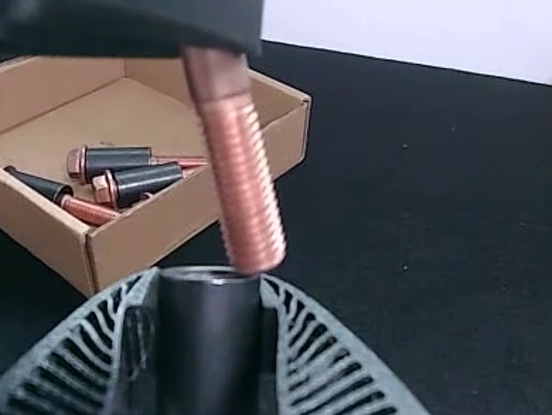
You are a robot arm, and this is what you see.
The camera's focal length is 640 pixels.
the spot at <17, 276> depth value (mm) = 305
estimated 3D distance, the spot at <514, 104> to the spot at <17, 276> (mm) = 349
the spot at <433, 208> camera range (mm) = 365
